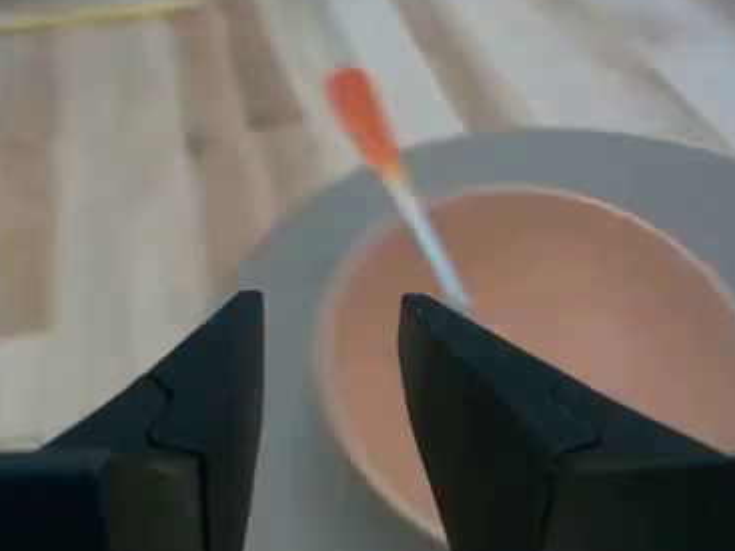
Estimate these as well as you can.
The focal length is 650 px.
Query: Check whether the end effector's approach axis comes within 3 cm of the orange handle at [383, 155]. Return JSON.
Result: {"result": false}
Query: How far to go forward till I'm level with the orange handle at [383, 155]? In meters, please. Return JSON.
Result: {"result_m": 0.273}
